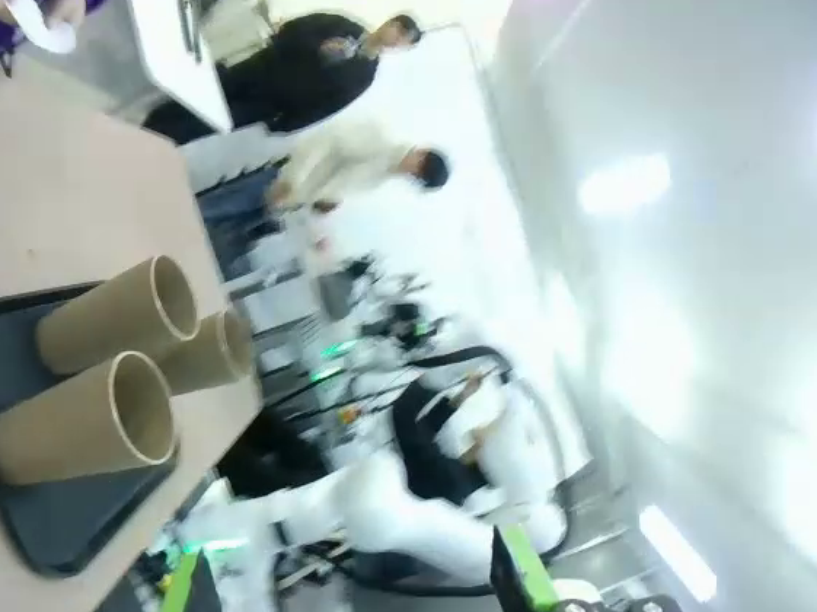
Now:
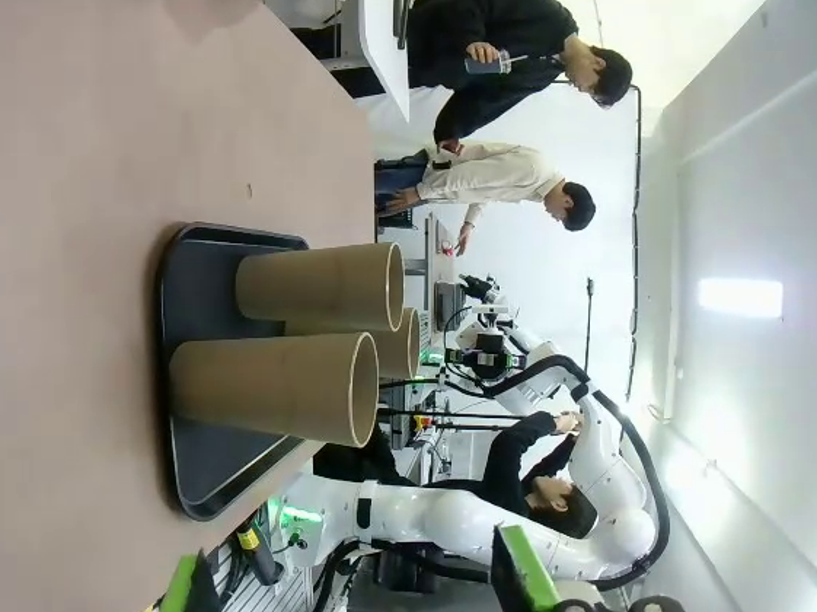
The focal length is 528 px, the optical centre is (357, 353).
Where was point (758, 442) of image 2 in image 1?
[685, 320]
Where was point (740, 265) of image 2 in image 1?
[614, 159]
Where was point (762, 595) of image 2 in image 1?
[741, 462]
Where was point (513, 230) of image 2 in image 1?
[382, 198]
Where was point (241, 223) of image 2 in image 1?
[32, 287]
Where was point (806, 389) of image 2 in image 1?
[714, 255]
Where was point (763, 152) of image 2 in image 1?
[604, 44]
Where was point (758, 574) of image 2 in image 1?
[730, 444]
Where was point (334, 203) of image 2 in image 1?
[149, 232]
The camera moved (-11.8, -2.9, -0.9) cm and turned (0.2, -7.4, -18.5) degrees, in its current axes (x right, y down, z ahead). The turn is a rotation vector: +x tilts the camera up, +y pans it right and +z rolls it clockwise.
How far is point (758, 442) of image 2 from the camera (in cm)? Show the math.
In image 1: (685, 320)
Lens distortion: too large to triangulate
Estimated depth: about 219.6 cm
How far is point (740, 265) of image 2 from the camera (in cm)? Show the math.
In image 1: (614, 159)
Lens distortion: too large to triangulate
Estimated depth: about 254.8 cm
